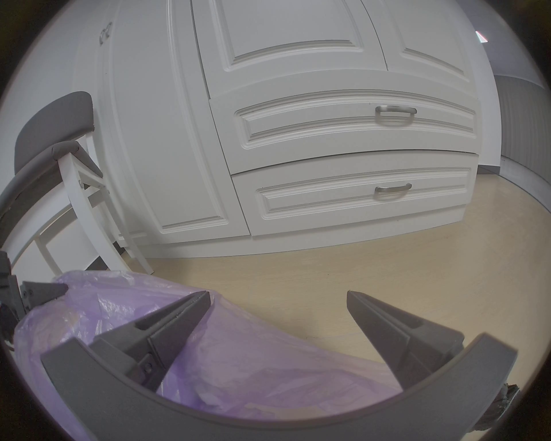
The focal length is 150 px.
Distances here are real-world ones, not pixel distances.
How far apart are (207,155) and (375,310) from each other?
39.4cm

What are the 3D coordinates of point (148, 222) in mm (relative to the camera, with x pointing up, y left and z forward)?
(-3, 476, 450)

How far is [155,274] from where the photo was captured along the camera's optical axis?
1.562ft

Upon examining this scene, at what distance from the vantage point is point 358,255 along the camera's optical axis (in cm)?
37.8

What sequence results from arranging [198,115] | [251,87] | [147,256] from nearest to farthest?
[251,87] < [198,115] < [147,256]

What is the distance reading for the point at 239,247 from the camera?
1.547 ft

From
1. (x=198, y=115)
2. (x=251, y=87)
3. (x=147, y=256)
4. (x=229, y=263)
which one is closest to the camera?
(x=251, y=87)

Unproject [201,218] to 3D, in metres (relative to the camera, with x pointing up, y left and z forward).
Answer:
(0.008, 0.223, 0.418)

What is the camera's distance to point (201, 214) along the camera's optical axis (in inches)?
16.16

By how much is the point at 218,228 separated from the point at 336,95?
447 millimetres

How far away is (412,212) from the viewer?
34.0cm

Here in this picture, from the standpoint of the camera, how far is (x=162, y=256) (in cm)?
56.0

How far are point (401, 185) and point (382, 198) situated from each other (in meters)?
0.064

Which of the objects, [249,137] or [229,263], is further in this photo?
[229,263]

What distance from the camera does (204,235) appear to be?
448mm

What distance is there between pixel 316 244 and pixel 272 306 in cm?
22.1

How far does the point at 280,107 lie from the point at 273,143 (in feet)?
0.247

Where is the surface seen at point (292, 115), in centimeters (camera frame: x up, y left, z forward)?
(21.3, -3.5, 26.0)

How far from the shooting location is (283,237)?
43.4cm

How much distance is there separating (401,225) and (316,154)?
347mm

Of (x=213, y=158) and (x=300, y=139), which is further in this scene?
(x=213, y=158)

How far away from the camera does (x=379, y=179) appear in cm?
31.1

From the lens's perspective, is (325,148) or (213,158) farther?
(213,158)
